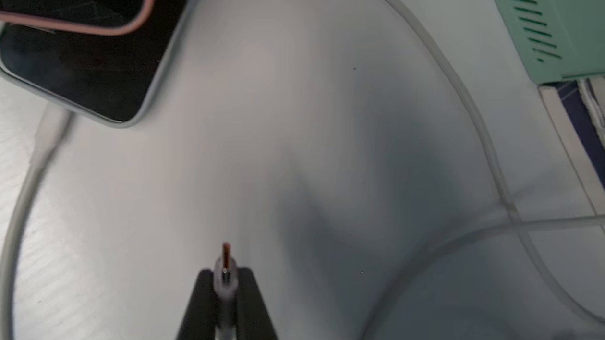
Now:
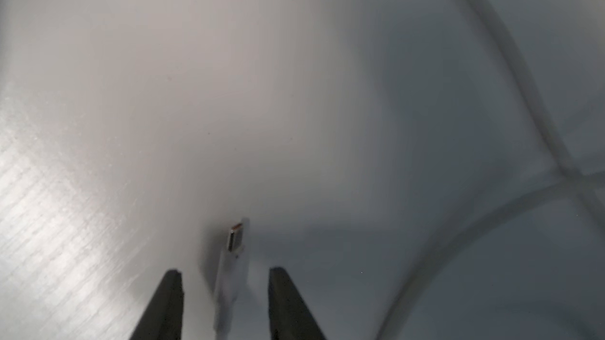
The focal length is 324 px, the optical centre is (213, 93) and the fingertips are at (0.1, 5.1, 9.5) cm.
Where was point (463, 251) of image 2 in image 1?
[436, 261]
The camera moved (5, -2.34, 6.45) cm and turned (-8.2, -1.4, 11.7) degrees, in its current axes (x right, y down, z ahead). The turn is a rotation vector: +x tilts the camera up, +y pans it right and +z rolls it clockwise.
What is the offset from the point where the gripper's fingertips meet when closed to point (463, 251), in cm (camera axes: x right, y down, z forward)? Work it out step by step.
Same point in image 1: (436, 261)
Lens distortion: small
With the camera's turn undone = (436, 261) rotated by (8.2, 1.4, -11.7) degrees = (460, 162)
Shift in y = 162 - 251 = -89 px
Pixels from centre = 162 - 93 = 69 px
Depth = (focal length · move down - pixels from centre · move ahead) / shift = (324 · (-2.34) - 69 · 6.45) / (-89) = (-758.16 - 445.05) / (-89) = -1203.21 / (-89) = 13.5 cm
Right of the camera ≈ 10.4 cm
Down from the camera ≈ 6.2 cm
Offset = (right, down, depth) - fingertips = (10.4, 6.2, 13.5) - (0.1, 5.1, 9.5) = (10.3, 1.1, 4.0) cm
Between the fingers? no
